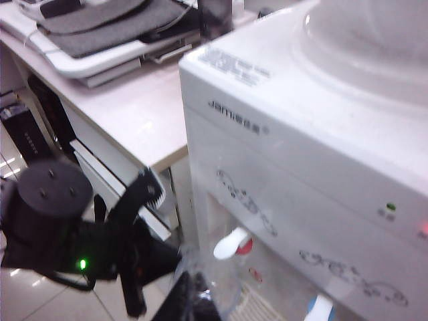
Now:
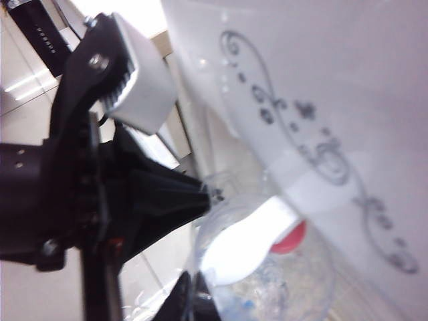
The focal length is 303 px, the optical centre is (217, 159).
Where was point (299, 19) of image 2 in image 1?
[239, 172]
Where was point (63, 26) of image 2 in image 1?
[47, 131]
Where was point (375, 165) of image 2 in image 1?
[261, 205]
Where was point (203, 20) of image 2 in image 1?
[210, 166]
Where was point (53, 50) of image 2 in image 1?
[35, 151]
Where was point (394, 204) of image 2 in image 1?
[267, 215]
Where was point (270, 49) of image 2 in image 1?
[233, 177]
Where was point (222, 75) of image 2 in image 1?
[216, 182]
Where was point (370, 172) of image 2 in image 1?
[261, 208]
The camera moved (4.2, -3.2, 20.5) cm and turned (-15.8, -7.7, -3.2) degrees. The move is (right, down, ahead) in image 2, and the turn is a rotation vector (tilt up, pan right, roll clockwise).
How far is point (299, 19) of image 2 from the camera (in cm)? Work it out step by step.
In image 1: (239, 172)
Lens distortion: small
Without the rotation = (239, 172) rotated by (15.8, 7.7, 3.2) degrees = (284, 89)
Disparity in y = 89 - 19 = 70 px
Pixels from centre = 89 - 159 = -70 px
Depth = (focal length * move down - pixels from centre * move ahead) / disparity = (303 * (-3.2) - (-70) * 20.5) / 70 = (-969.6 - (-1435)) / 70 = 465.4 / 70 = 6.6 cm
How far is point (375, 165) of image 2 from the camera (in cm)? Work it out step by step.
In image 1: (261, 205)
Lens distortion: small
Without the rotation = (261, 205) rotated by (15.8, 7.7, 3.2) degrees = (303, 125)
Disparity in x = 303 - 375 = -72 px
Pixels from centre = 303 - 217 = 86 px
Depth = (focal length * move right - pixels from centre * move ahead) / disparity = (303 * 4.2 - 86 * 20.5) / (-72) = (1272.6 - 1763) / (-72) = -490.4 / (-72) = 6.8 cm
